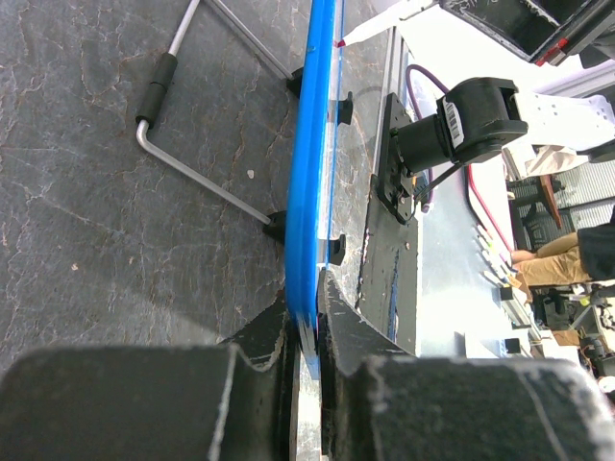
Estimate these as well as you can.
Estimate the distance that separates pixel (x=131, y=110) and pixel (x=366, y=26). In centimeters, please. Estimated: 14 cm.
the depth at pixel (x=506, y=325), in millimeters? I'd estimate 790 mm.
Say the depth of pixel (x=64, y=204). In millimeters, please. 170 mm.
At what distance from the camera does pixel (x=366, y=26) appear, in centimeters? Estimated at 22 cm.
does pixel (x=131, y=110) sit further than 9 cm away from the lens yes
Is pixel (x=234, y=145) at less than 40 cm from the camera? yes
